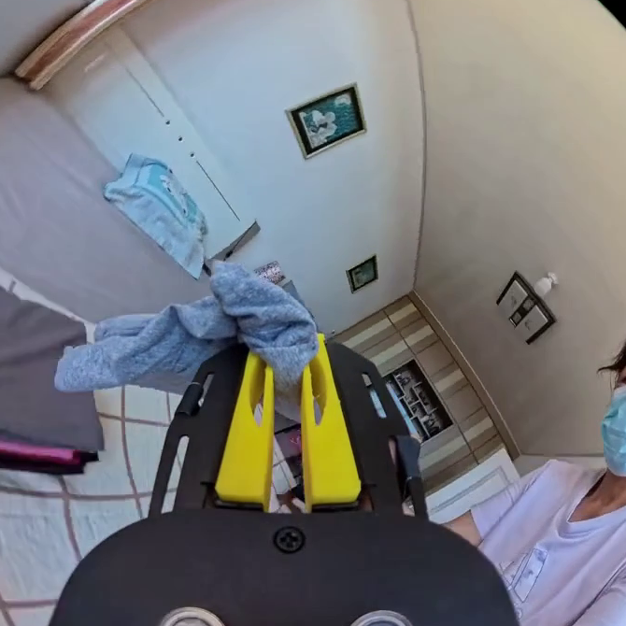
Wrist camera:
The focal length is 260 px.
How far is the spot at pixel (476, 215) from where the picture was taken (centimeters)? About 222.1 cm from the camera.
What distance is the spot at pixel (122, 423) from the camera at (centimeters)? Around 46.0 cm.
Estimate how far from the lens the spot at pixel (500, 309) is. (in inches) Maybe 99.4 in.
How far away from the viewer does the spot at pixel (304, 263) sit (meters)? The depth is 2.651 m.
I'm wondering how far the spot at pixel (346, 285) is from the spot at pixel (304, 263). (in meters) Straight line: 0.849 m.
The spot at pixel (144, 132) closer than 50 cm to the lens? No
